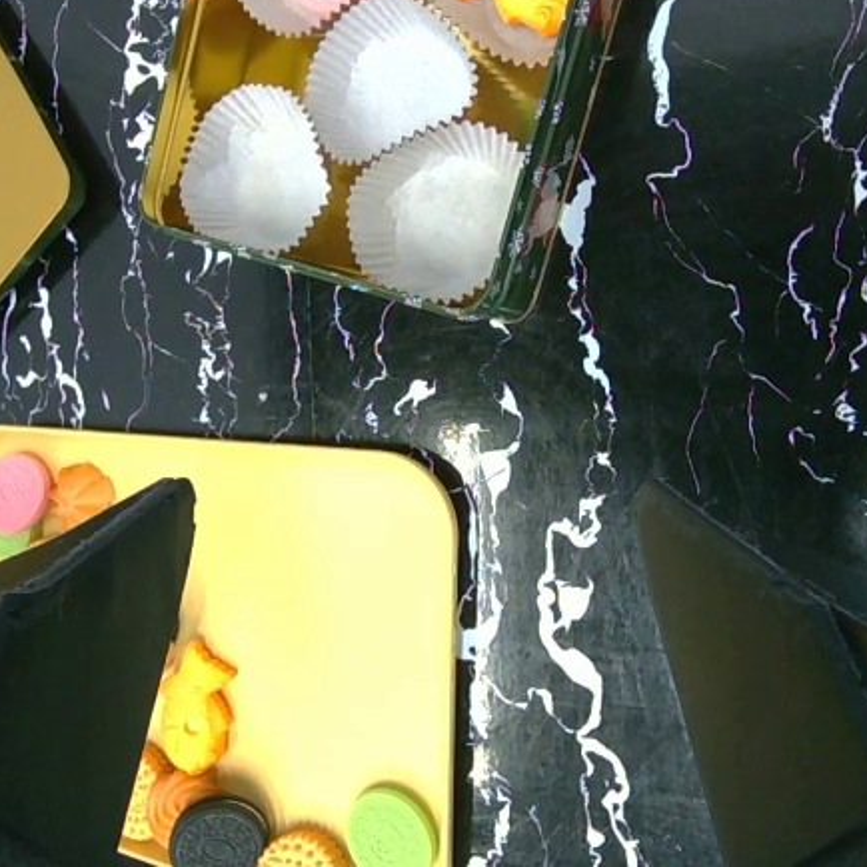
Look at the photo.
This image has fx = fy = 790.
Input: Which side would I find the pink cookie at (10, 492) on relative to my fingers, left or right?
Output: left
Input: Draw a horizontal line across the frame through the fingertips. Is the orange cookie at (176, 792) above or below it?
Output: Below
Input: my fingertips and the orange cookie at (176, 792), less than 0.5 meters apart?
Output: Yes
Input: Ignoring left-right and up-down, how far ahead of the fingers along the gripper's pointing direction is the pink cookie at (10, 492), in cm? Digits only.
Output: 15.6
